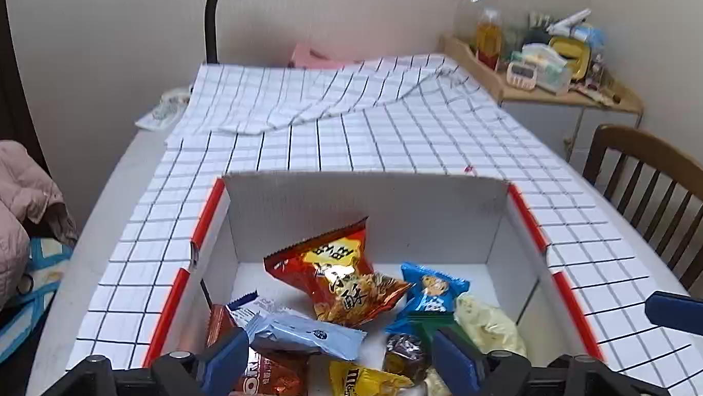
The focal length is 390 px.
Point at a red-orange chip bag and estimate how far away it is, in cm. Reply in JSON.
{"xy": [329, 267], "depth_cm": 31.4}
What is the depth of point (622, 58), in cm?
91.3
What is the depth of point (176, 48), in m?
0.87
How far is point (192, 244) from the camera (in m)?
0.27
